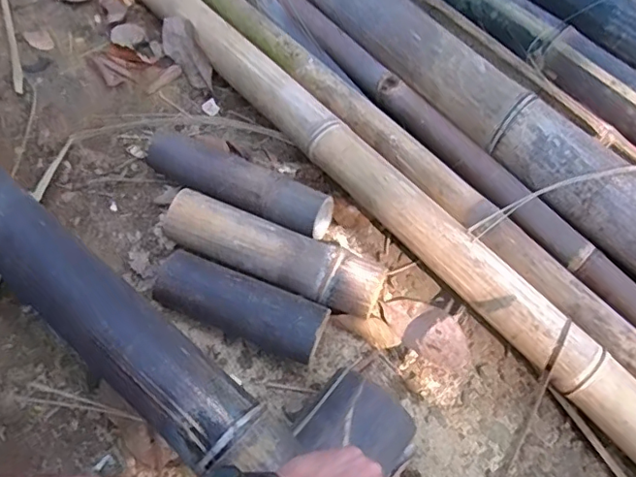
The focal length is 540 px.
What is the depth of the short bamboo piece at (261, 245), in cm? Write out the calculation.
Edge pixels: (168, 208), (379, 296)
Physical size ≈ 26.1 cm
Apparent size = √((379 − 168)² + (296 − 208)²) = 229 px
Depth = focal length × physical size ÷ apparent size = 540 × 26.1 ÷ 229 = 61.5 cm
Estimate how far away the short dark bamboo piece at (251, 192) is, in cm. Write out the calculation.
Edge pixels: (148, 146), (331, 220)
Physical size ≈ 24.2 cm
Apparent size = √((331 − 148)² + (220 − 146)²) = 197 px
Depth = focal length × physical size ÷ apparent size = 540 × 24.2 ÷ 197 = 66.3 cm
